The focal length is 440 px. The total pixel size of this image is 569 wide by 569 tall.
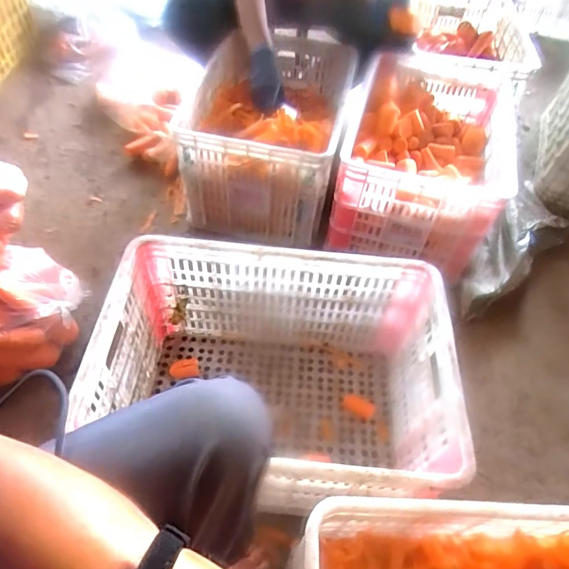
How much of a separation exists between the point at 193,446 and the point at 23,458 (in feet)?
0.393

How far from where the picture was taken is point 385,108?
1.226m

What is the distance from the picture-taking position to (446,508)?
515 mm

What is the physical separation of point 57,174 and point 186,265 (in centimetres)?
63.0

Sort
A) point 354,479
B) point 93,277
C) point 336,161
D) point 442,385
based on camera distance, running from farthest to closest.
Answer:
point 93,277 > point 336,161 > point 442,385 > point 354,479

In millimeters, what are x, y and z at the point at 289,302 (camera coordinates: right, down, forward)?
(9, 34, 846)

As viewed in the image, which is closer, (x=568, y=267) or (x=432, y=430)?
(x=432, y=430)

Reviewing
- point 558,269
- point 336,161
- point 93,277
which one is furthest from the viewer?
point 558,269

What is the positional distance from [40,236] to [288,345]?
27.55 inches

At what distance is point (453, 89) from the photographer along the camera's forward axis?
4.100ft

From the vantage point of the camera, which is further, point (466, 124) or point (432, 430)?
point (466, 124)

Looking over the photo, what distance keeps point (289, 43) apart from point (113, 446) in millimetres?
1373

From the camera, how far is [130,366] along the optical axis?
750 millimetres

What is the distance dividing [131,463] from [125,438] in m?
0.025

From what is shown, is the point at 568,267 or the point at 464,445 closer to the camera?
the point at 464,445

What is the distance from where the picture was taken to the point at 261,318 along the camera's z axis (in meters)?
0.902

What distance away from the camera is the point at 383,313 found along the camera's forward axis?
0.849 metres

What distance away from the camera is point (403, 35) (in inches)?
43.84

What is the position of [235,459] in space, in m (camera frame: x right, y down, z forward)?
(-0.040, 0.145, 0.367)

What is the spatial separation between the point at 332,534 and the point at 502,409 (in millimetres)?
497

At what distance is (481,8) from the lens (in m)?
1.632

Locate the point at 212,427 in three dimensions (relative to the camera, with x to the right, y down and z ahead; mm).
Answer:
(-60, 119, 370)

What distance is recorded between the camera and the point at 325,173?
0.924m
